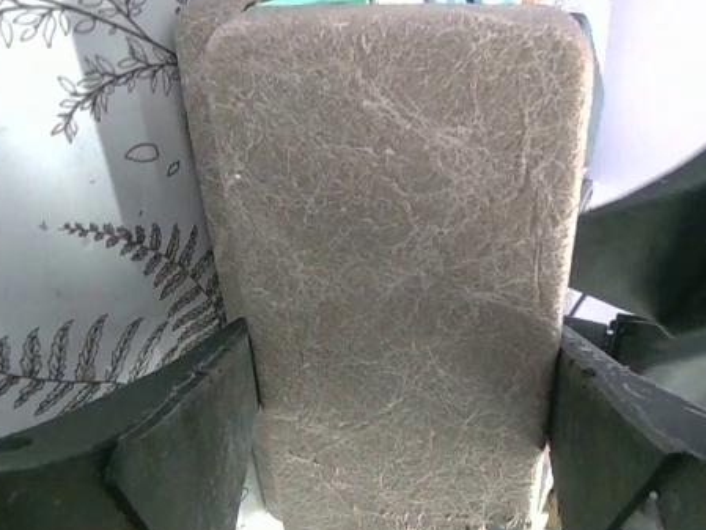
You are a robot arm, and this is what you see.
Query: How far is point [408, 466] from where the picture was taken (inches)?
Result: 5.5 inches
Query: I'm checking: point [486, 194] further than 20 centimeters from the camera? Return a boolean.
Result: false
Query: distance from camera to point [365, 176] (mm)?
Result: 109 millimeters
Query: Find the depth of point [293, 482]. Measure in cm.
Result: 15.0 centimeters
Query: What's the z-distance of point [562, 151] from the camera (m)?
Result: 0.099 meters
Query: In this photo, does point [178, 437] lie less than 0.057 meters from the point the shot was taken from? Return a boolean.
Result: false
